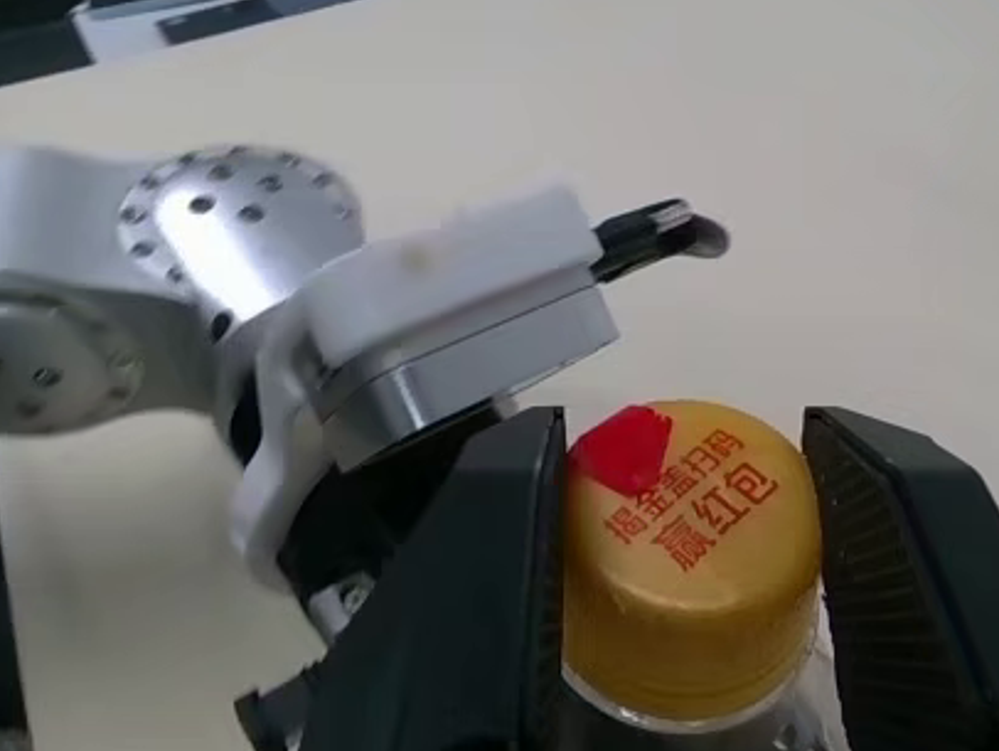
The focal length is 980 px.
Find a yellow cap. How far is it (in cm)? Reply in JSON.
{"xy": [692, 570], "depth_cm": 8.6}
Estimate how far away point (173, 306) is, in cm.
21.5
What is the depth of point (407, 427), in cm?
13.7
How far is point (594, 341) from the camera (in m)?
0.146
